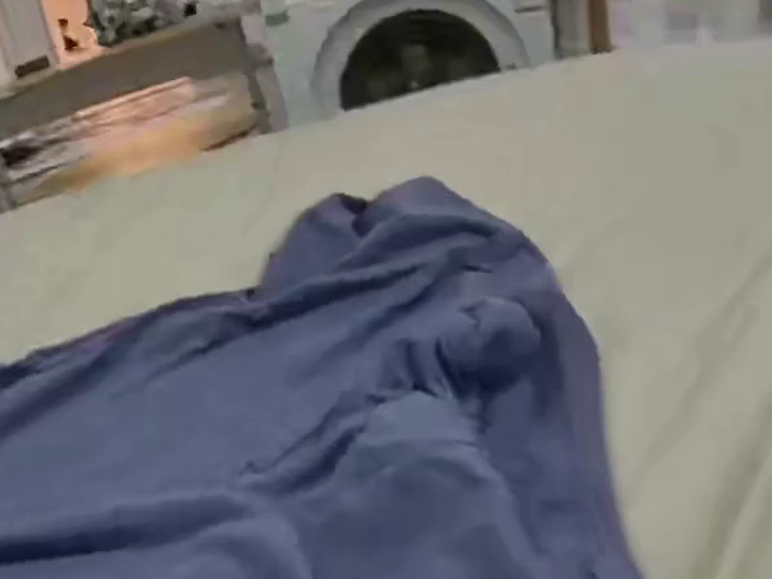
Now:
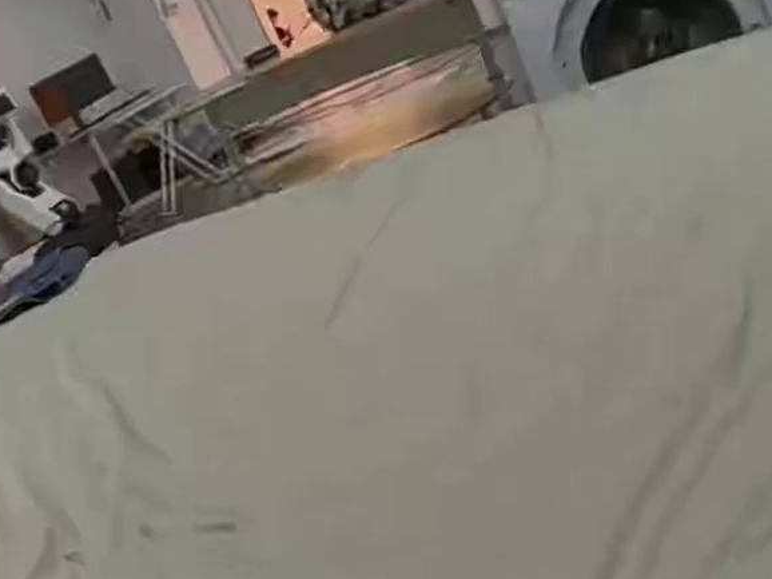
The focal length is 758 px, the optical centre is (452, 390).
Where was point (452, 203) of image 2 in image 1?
[171, 224]
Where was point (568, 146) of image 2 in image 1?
[291, 167]
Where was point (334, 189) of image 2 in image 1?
[90, 200]
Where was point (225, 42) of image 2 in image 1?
[9, 48]
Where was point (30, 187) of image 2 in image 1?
out of view
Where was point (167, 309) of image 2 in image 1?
out of view
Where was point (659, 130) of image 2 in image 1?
[379, 161]
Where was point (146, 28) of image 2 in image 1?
out of view
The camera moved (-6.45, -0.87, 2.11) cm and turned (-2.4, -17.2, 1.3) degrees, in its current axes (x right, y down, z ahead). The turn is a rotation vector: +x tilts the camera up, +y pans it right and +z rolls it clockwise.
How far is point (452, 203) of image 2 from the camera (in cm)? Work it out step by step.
Match in image 1: (171, 224)
Lens distortion: too large to triangulate
Depth ≈ 79.0 cm
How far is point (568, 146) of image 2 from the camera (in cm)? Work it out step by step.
Match in image 1: (291, 167)
Lens distortion: too large to triangulate
Depth ≈ 80.9 cm
